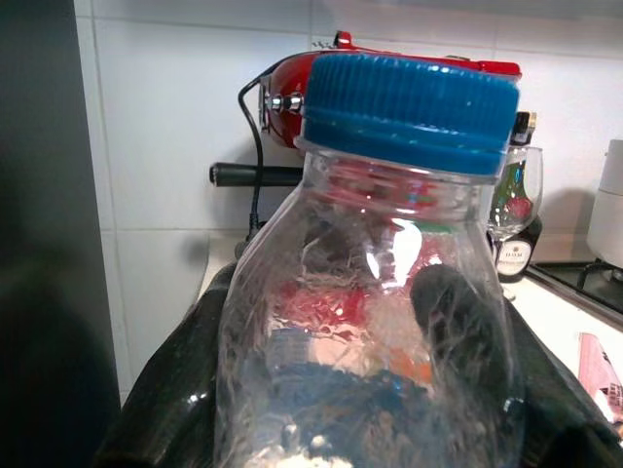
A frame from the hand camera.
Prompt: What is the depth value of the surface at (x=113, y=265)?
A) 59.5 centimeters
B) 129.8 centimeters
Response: A)

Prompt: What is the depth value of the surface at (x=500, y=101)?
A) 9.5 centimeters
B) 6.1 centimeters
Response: B)

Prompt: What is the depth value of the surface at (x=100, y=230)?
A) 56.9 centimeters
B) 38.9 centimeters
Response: A)

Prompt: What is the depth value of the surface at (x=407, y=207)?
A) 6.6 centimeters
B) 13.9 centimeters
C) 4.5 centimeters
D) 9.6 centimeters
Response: A)

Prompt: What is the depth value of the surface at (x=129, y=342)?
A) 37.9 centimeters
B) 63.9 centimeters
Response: B)

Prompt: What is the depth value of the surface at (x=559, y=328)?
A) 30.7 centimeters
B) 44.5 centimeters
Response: B)

